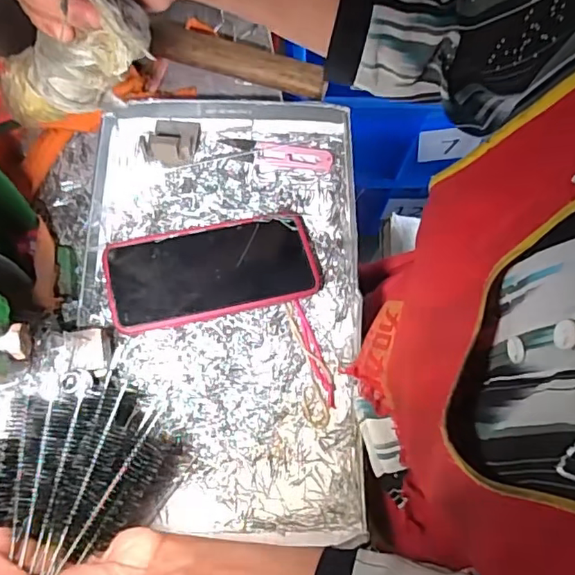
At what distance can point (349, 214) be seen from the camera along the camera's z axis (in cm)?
47.1

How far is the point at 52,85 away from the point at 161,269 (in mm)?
152

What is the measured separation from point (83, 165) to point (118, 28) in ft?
0.796

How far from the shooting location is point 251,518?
1.277 ft

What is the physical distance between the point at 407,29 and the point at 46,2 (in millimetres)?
209

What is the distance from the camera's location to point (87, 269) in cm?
42.4

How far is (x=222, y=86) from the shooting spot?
0.510 metres

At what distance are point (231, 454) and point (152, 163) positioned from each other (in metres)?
0.253

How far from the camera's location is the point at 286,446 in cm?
40.9

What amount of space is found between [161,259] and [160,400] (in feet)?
0.356

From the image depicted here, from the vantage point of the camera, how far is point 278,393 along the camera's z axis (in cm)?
42.0

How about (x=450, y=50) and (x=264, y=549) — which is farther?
(x=450, y=50)

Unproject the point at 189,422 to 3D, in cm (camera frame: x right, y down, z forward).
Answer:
(-7.3, 10.1, 40.6)

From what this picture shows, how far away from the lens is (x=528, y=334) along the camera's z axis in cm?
25.4

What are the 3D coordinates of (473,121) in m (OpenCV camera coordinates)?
(0.132, -0.117, 0.384)

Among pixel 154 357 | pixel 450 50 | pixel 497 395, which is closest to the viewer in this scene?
pixel 497 395

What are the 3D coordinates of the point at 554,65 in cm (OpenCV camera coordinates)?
(13.3, -11.0, 27.0)

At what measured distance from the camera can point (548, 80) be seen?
10.71 inches

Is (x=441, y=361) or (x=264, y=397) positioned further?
(x=264, y=397)

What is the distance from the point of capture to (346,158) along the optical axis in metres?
0.488

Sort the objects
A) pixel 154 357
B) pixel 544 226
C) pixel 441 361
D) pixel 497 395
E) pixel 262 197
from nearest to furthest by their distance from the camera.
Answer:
pixel 544 226 → pixel 497 395 → pixel 441 361 → pixel 154 357 → pixel 262 197

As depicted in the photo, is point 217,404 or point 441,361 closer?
point 441,361

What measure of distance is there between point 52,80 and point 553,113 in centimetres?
27.6
